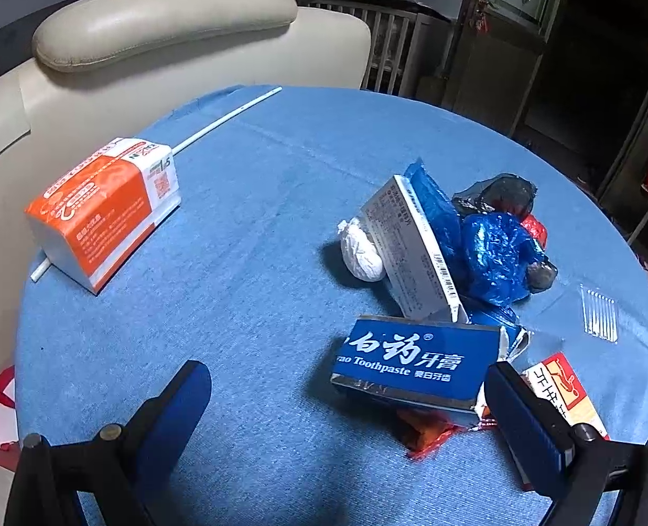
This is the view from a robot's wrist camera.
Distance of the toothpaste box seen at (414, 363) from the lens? 0.145 meters.
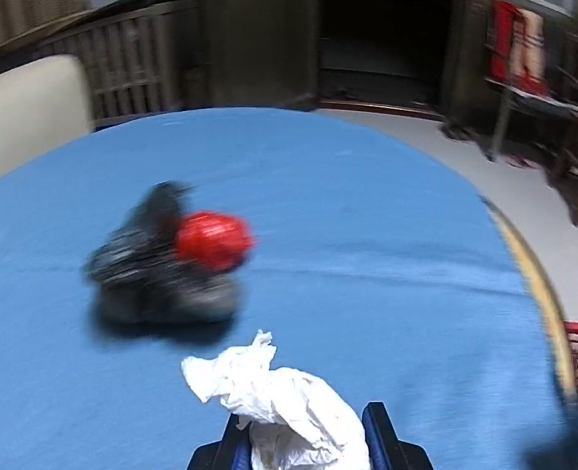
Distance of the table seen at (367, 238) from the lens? 0.342 meters.
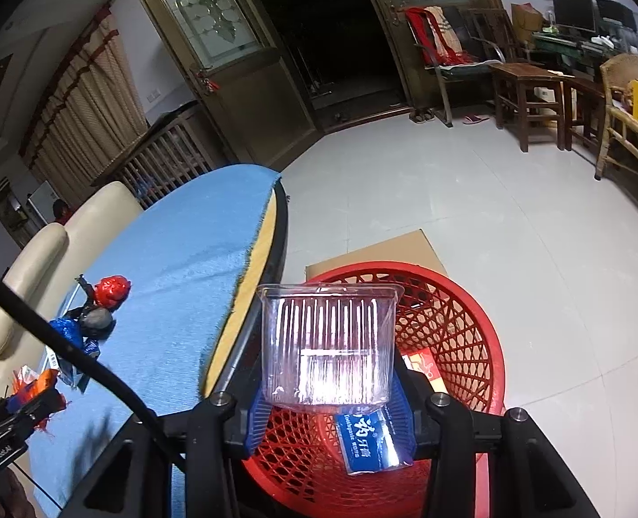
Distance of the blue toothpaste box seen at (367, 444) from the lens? 0.217 meters.
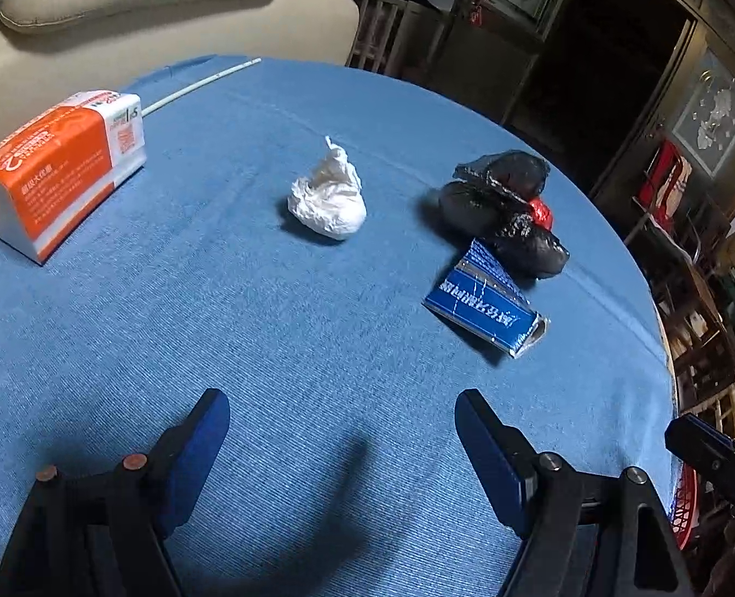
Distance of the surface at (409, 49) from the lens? 1.582 meters.
